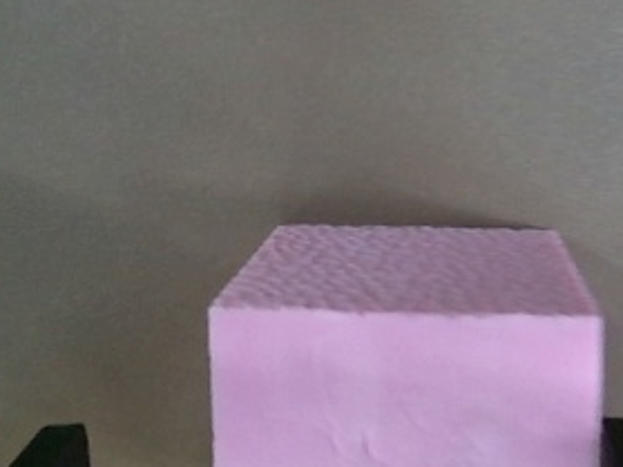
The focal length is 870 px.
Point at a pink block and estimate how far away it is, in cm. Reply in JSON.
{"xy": [409, 369], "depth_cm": 13.0}
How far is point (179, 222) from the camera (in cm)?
18.8
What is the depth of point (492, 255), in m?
0.163
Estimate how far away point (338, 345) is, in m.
0.131
